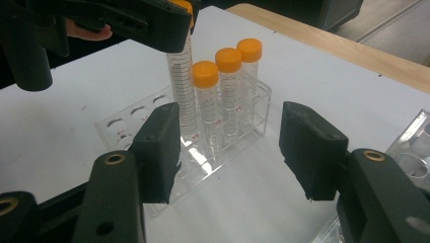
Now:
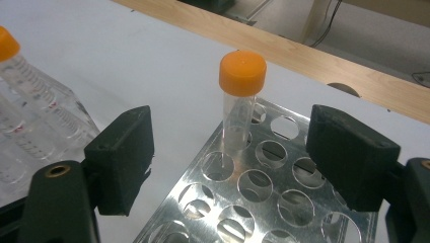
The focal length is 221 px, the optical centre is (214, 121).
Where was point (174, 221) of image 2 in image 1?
hidden
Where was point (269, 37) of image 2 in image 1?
[410, 66]
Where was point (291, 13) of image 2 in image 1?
[408, 42]
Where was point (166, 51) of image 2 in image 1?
[308, 68]
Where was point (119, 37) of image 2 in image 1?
[266, 53]
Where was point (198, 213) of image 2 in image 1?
hidden
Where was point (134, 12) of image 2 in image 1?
[276, 33]
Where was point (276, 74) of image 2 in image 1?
[426, 101]
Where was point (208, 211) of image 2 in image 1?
hidden
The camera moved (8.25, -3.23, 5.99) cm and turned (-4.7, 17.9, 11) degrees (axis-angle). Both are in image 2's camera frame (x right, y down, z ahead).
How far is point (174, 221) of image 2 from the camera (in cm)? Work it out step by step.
In image 1: hidden, so can't triangulate
Estimated depth ≈ 10.9 cm
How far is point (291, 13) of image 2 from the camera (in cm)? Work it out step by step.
In image 1: (408, 42)
Lens distortion: small
With the camera's turn undone = (408, 42) rotated by (4.7, -17.9, -11) degrees = (298, 12)
Disparity in x = 298 − 291 = 7 px, too small to triangulate
Estimated depth ≈ 180.3 cm
